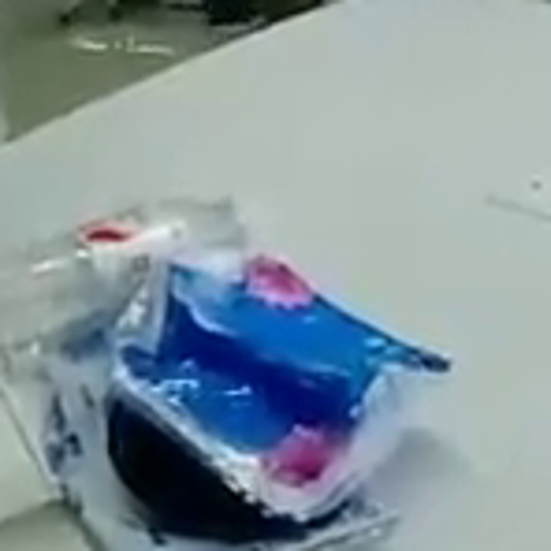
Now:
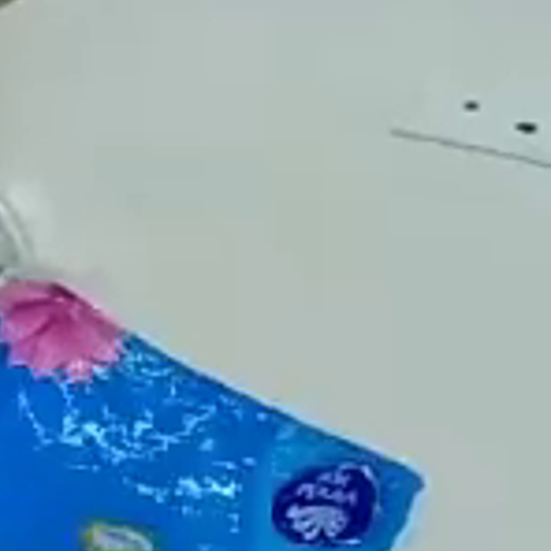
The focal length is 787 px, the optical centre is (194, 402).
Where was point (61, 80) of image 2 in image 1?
[251, 127]
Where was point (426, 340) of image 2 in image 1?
[483, 316]
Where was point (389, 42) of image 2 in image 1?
[488, 134]
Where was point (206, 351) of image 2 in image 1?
[355, 307]
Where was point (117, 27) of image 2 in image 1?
[290, 93]
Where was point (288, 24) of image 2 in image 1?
[419, 110]
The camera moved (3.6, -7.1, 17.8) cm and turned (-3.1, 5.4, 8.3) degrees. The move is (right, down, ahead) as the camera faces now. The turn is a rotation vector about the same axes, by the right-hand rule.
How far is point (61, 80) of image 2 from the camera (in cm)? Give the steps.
Same point in image 1: (251, 127)
Lens distortion: too large to triangulate
Depth by eye ≈ 47.2 cm
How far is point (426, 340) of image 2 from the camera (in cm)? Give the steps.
Same point in image 1: (483, 316)
Lens distortion: too large to triangulate
Depth by eye ≈ 24.8 cm
